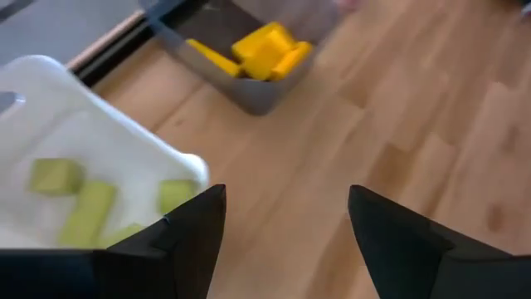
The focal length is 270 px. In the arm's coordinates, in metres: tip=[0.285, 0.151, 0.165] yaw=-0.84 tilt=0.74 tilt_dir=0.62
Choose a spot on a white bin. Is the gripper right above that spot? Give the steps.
White bin: at (100, 142)
Where the gripper would land: (259, 236)
Gap right in the image: about -0.171 m
Gap up in the image: about 0.091 m
Image right, in the arm's axes = (cos(yaw), sin(yaw)) = (cos(-0.84), sin(-0.84)) = (0.667, -0.745)
Image up, in the arm's axes = (-sin(yaw), cos(yaw)) = (0.745, 0.667)
Move = gap right * image right + gap up * image up = -0.171 * (0.667, -0.745) + 0.091 * (0.745, 0.667) = (-0.046, 0.188) m
Target = tip + move = (0.285, 0.151) + (-0.046, 0.188) = (0.239, 0.339) m
Length of the move = sqrt((-0.046)^2 + 0.188^2) = 0.194 m
Lined up (within 0.02 m)? 0.194 >= 0.02, so no
